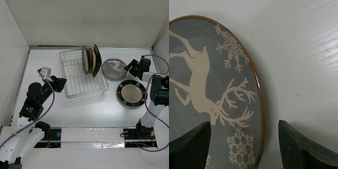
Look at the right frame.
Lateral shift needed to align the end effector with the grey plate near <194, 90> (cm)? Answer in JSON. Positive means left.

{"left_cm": 6.3}

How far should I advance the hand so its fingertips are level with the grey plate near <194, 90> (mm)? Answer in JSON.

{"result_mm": 73}

